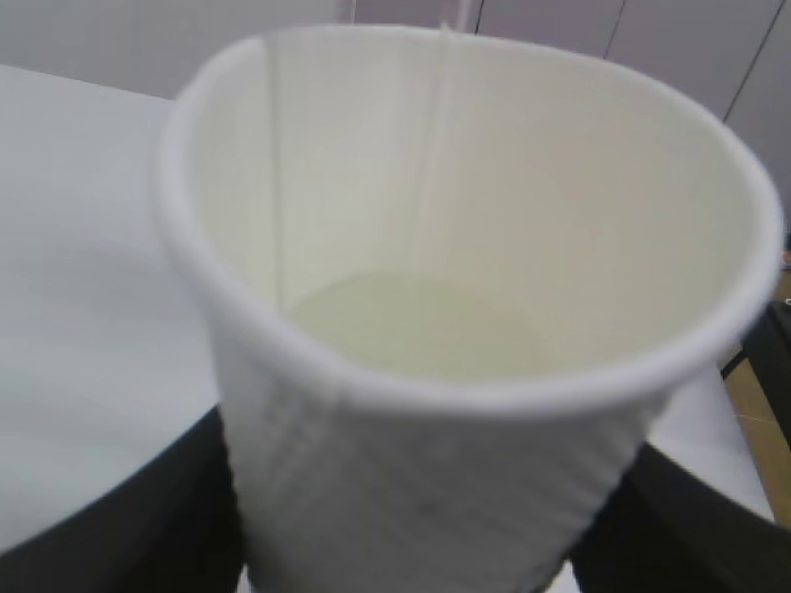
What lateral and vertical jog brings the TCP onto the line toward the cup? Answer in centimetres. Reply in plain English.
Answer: 2.9 centimeters right and 4.9 centimeters up.
